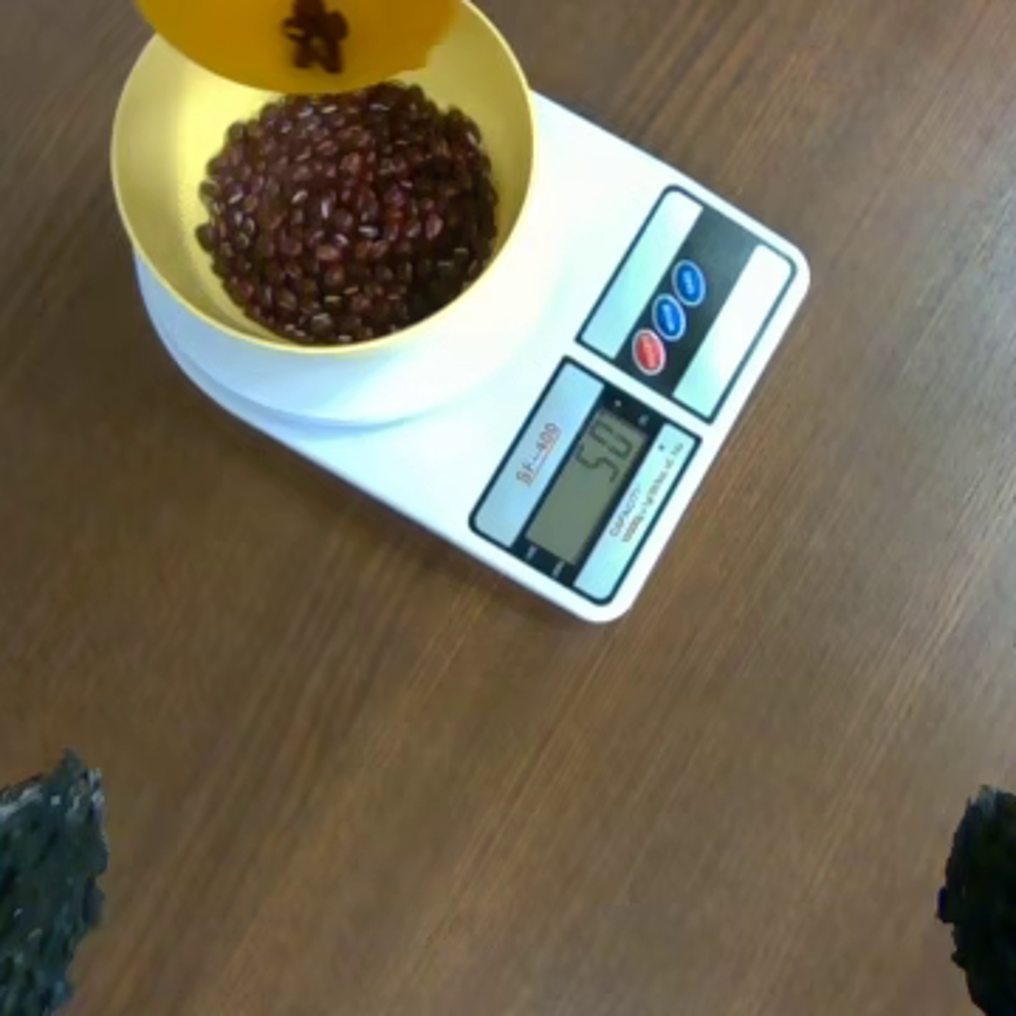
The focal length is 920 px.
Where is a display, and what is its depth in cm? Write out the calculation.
Location: (611, 447)
Edges: (548, 551), (626, 420)
Span in pixels = √((626 − 548)² + (551 − 420)²) = 152 px
Real span ≈ 5.2 cm
Distance = focal length × real span / span in pixels = 920 × 5.2 / 152 = 31.5 cm
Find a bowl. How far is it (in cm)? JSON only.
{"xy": [184, 103], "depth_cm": 27.7}
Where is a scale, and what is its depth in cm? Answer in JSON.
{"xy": [529, 436], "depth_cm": 31.0}
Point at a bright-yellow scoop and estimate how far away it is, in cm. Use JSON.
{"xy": [390, 55], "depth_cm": 20.6}
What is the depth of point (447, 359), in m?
0.30
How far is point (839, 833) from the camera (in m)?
0.32
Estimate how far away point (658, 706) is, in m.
0.32
